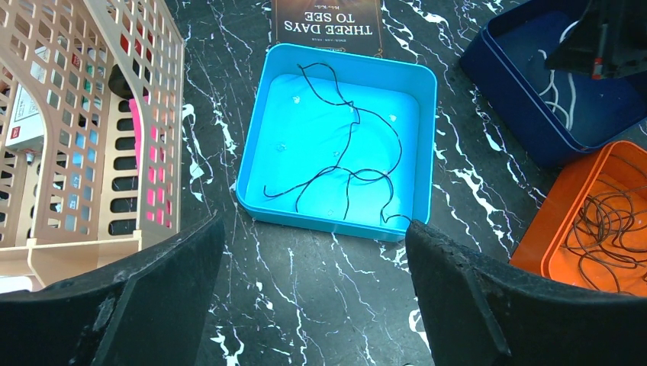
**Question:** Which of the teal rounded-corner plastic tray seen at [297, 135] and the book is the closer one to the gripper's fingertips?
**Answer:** the teal rounded-corner plastic tray

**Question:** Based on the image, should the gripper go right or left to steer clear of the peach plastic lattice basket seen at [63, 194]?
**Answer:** right

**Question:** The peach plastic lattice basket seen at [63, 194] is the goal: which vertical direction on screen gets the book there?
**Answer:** down

